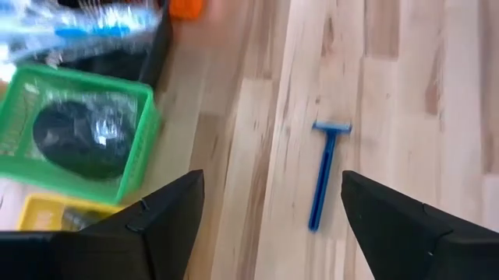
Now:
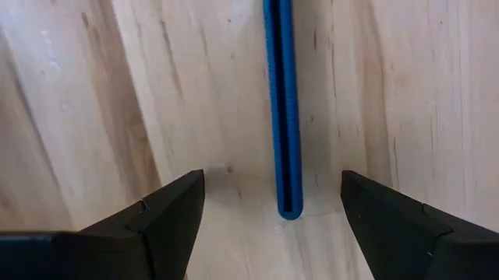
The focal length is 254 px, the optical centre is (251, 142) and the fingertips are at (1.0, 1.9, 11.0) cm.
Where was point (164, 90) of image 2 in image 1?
[279, 170]
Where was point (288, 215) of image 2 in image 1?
[312, 229]
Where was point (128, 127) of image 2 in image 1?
[259, 180]
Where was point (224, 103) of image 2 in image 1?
[299, 174]
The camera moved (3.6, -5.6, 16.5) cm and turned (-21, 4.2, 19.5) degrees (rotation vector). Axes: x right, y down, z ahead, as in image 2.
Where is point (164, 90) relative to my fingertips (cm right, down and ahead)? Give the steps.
In image 1: (279, 170)
Lens distortion: small
With the camera's turn undone = (279, 170) rotated by (21, -4.2, -19.5) degrees = (253, 69)
Parallax in x = 253 − 164 = 89 px
Pixels from centre = 253 − 251 = 2 px
Depth = (focal length × move right − pixels from centre × move ahead) / parallax = (254 × 3.6 − 2 × 16.5) / 89 = (914.4 − 33) / 89 = 881.4 / 89 = 9.9 cm
Right of the camera = (x − centre x) × depth / focal length = (164 − 251) × 9.9 / 254 = -3.4 cm
Down from the camera = (y − centre y) × depth / focal length = (90 − 142) × 9.9 / 254 = -2.0 cm
From the fingertips = (right, down, depth) − fingertips = (-3.4, -2.0, 9.9) − (1.0, 1.9, 11.0) = (-4.4, -3.9, -1.1) cm
If I closed now, would that point be between the fingertips? no
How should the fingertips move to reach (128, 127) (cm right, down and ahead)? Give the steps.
In image 1: (259, 180)
Lens distortion: small
With the camera's turn undone = (259, 180) rotated by (21, -4.2, -19.5) degrees = (237, 86)
Parallax in x = 237 − 128 = 109 px
Pixels from centre = 237 − 251 = -14 px
Depth = (focal length × move right − pixels from centre × move ahead) / parallax = (254 × 3.6 − (-14) × 16.5) / 109 = (914.4 − (-231)) / 109 = 1145.4 / 109 = 10.5 cm
Right of the camera = (x − centre x) × depth / focal length = (128 − 251) × 10.5 / 254 = -5.1 cm
Down from the camera = (y − centre y) × depth / focal length = (127 − 142) × 10.5 / 254 = -0.6 cm
From the fingertips = (right, down, depth) − fingertips = (-5.1, -0.6, 10.5) − (1.0, 1.9, 11.0) = (-6.1, -2.5, -0.5) cm
If I closed now, would that point be between the fingertips? no
